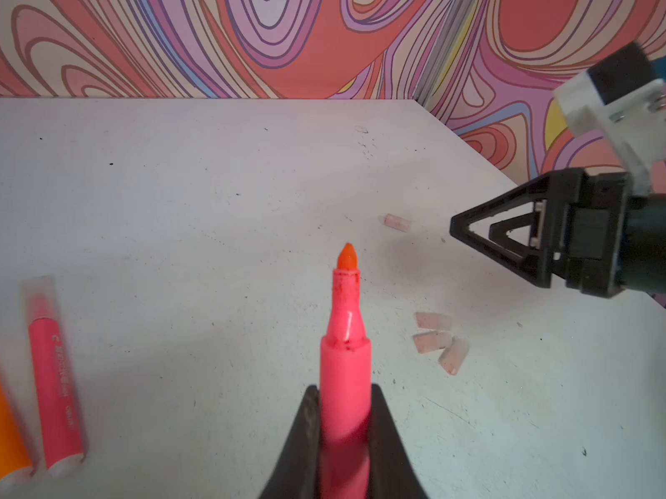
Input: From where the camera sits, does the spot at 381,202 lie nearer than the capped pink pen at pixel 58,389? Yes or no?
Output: no
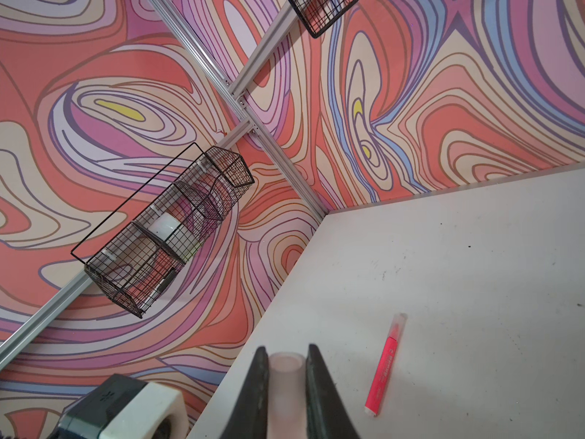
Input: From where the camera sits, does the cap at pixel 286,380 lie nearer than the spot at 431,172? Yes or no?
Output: yes
